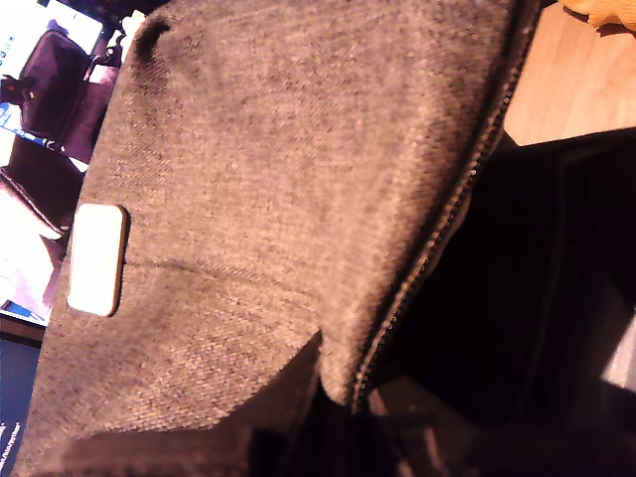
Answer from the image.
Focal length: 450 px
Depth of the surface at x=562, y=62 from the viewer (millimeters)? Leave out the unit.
382
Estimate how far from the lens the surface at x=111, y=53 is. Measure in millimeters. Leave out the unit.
485
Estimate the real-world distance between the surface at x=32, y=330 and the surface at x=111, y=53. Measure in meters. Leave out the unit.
0.311
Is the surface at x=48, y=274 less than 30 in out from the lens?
yes
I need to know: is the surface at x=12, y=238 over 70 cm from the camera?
no
